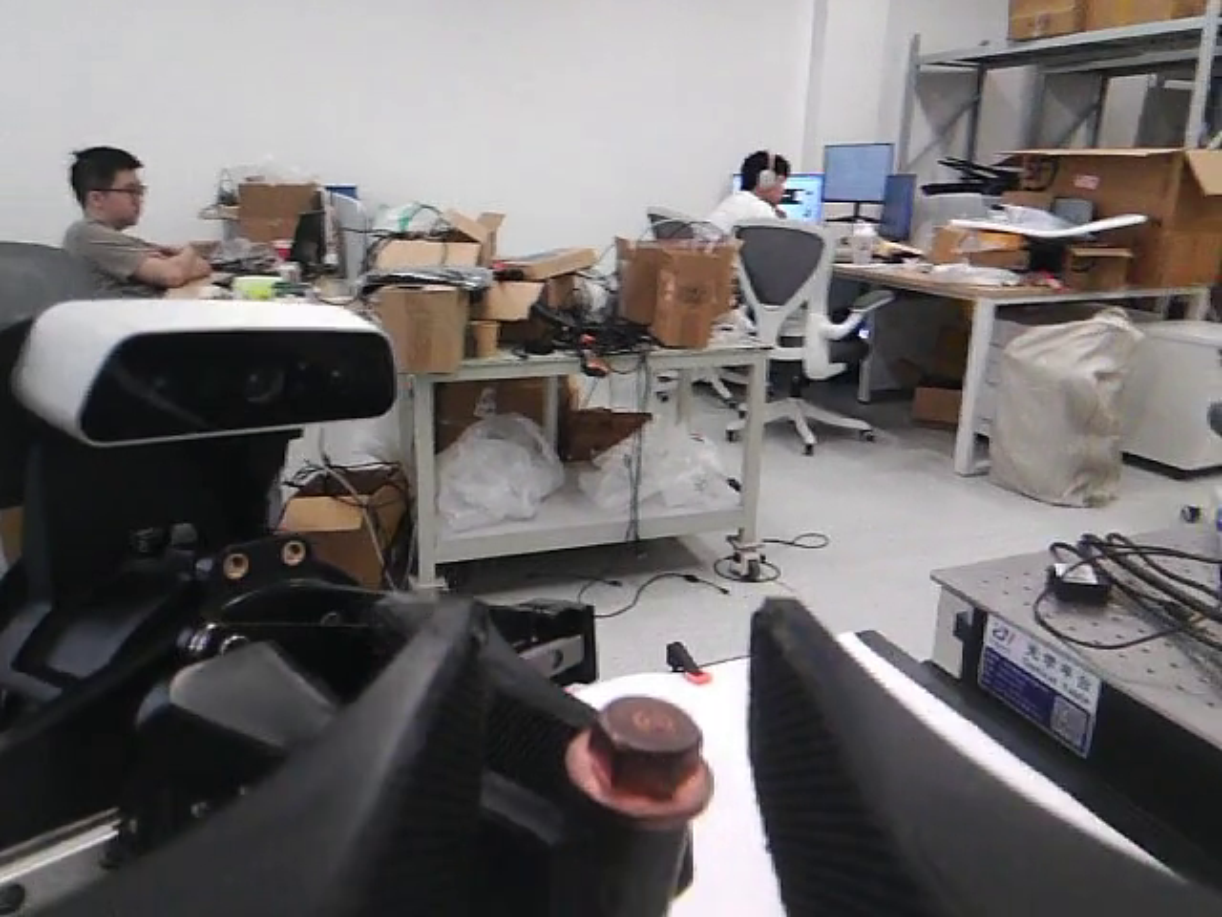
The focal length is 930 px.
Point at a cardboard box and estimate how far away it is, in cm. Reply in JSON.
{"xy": [270, 209], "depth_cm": 357.0}
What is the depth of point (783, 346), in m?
3.754
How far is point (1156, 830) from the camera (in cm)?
63.2
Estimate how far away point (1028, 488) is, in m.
3.340
